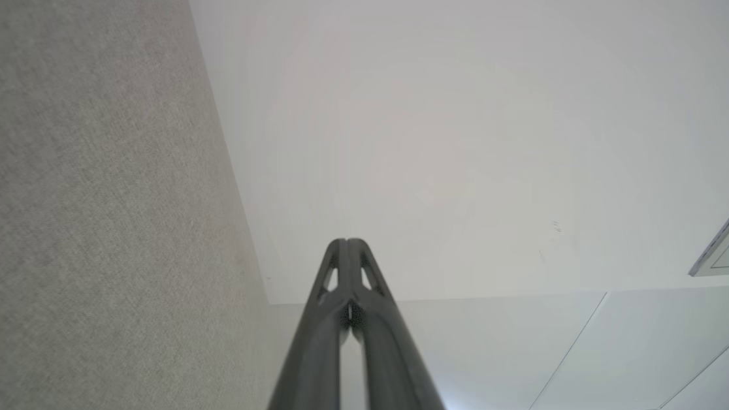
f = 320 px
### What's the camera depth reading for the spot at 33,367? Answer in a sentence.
The picture puts the spot at 33,367 at a depth of 13.9 cm.

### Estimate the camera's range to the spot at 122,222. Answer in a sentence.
In camera coordinates, the spot at 122,222 has a depth of 19.8 cm.

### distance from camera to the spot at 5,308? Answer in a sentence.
The spot at 5,308 has a depth from the camera of 12.6 cm.

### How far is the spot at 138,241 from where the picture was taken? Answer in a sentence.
Relative to the camera, the spot at 138,241 sits at a depth of 21.3 cm.

